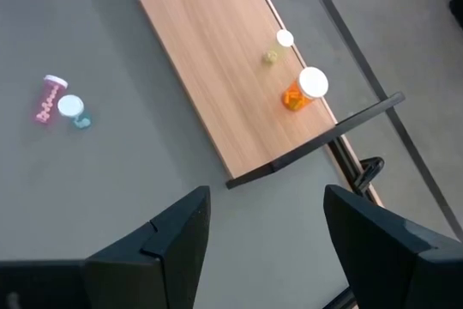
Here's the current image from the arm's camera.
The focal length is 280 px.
**Question:** How far do the fingertips need to slide left or right to match up with the white cap located at 313,82?
**Answer:** right by 3.1 inches

**Question:** How far do the fingertips need to slide left or right to match up with the pink bottle located at 56,85?
**Answer:** left by 10.7 inches

**Question:** Operator here: in the gripper camera, should I jog up or down to aim at the white cap located at 313,82?
**Answer:** up

**Question:** vertical offset, wrist-cam image, gripper line to the pink bottle located at 56,85
**Answer:** up by 0.4 inches

